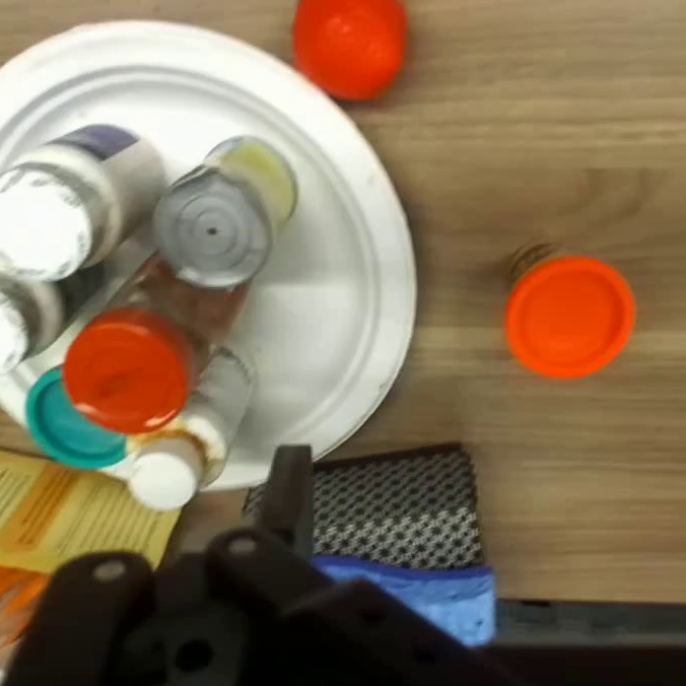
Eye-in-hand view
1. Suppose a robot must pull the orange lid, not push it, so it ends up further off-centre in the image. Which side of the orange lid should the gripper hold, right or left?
right
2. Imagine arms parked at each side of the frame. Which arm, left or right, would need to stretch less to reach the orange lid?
right
